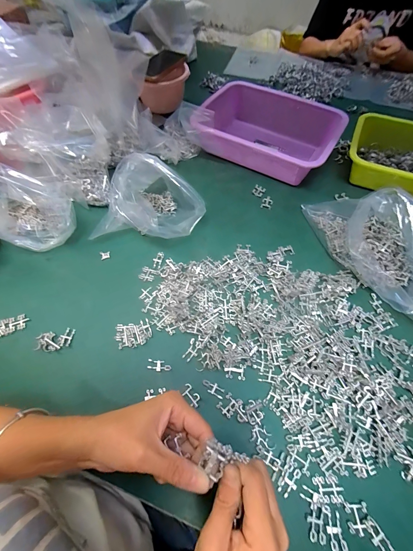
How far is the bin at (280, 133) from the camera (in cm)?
58.8
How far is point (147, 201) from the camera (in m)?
0.418
